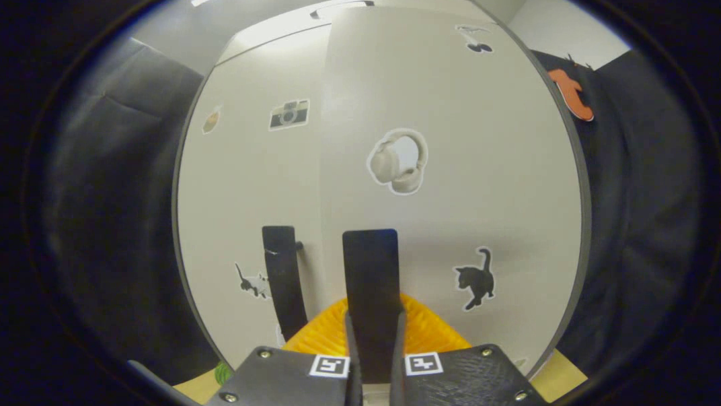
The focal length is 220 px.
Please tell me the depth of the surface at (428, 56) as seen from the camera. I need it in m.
0.181

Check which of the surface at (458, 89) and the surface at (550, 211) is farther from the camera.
surface at (458, 89)

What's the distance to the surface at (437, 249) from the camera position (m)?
0.165

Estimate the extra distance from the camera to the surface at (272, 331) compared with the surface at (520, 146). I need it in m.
0.045

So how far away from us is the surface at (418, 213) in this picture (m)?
0.172

